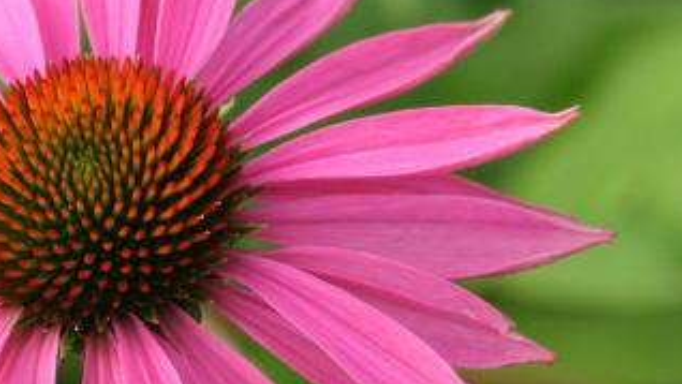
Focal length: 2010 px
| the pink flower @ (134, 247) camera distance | 21 centimeters. |
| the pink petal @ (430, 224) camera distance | 21 centimeters. |
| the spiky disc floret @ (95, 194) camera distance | 22 centimeters. |
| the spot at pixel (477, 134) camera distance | 20 centimeters. |
